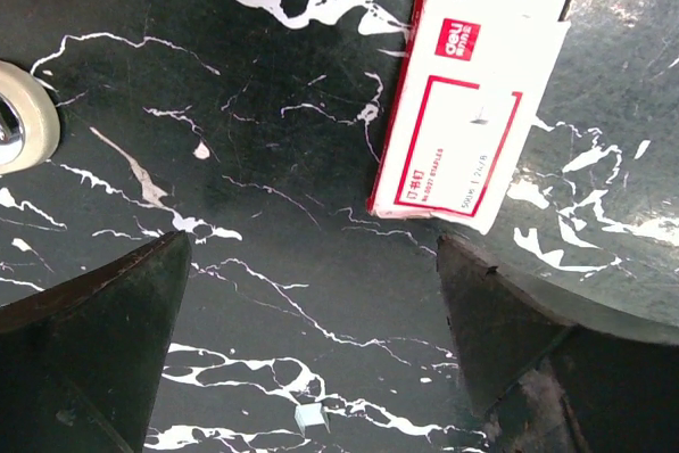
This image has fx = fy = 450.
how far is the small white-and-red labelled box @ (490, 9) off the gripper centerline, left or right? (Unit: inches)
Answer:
1.8 inches right
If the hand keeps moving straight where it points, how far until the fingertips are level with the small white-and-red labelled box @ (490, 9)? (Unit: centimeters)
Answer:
2.6 centimeters
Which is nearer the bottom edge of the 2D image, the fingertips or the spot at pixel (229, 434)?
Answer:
the spot at pixel (229, 434)
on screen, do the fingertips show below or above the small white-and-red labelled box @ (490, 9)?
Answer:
below
